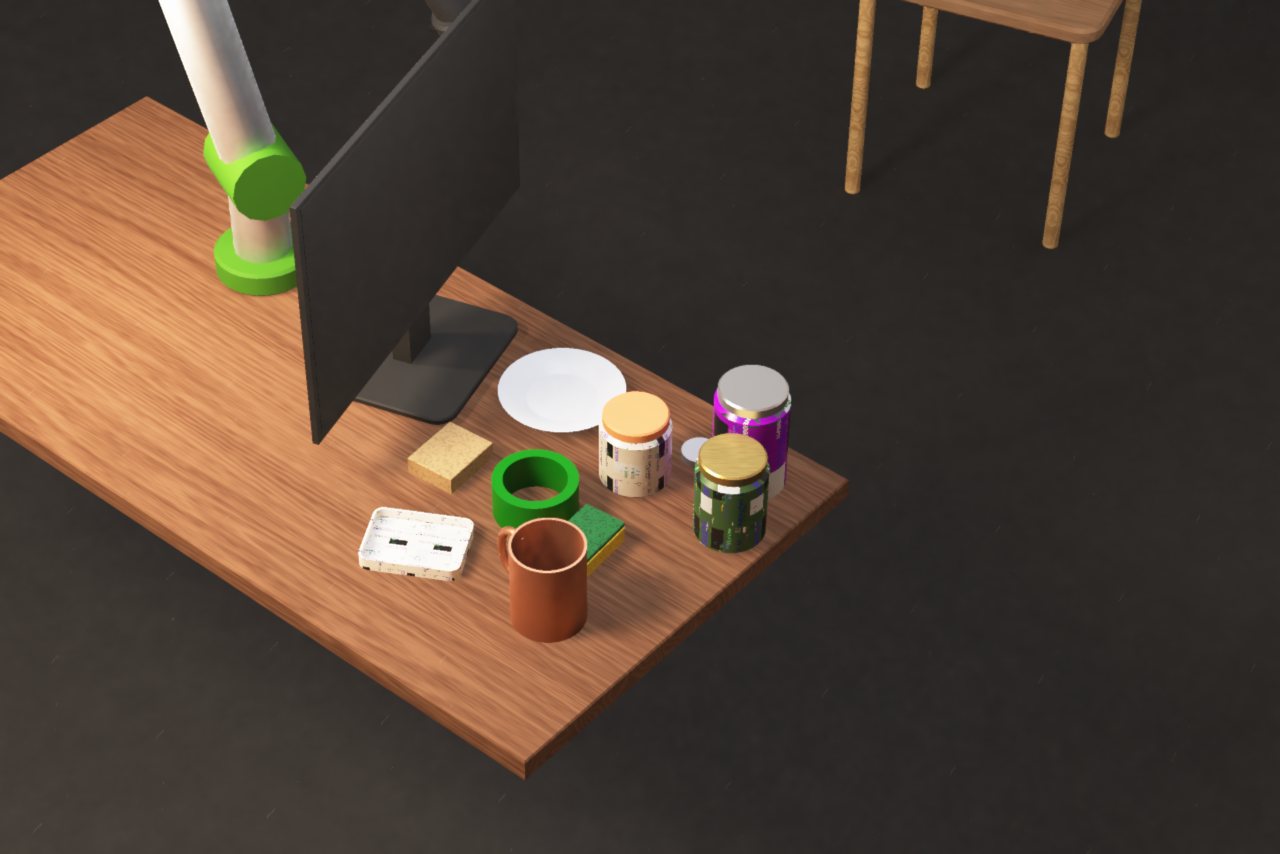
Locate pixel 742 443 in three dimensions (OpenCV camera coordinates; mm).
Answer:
(116, 19, 2887)

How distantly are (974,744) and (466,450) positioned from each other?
41.47 inches

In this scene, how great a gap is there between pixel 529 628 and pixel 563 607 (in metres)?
0.051

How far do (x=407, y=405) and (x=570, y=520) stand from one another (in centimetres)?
29.9

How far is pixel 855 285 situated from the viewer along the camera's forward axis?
4478mm

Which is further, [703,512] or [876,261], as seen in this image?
[876,261]

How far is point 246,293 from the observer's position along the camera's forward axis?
3.260m

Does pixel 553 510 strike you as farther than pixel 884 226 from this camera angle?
No

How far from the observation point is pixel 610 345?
4.347 meters

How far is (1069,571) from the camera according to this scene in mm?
3952

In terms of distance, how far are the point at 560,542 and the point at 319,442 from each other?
0.319 metres

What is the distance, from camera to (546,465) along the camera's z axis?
297.8cm

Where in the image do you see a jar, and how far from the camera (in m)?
(731, 493), 2.854 m

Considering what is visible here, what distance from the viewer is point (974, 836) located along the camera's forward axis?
11.673 feet

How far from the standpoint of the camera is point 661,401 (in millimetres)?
2968

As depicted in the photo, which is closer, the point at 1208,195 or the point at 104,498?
the point at 104,498

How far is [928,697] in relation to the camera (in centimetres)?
375.2

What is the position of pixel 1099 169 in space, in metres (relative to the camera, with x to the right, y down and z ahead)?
(0.855, -0.479, 4.746)

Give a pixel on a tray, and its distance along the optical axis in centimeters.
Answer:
(416, 544), 292.4 centimeters
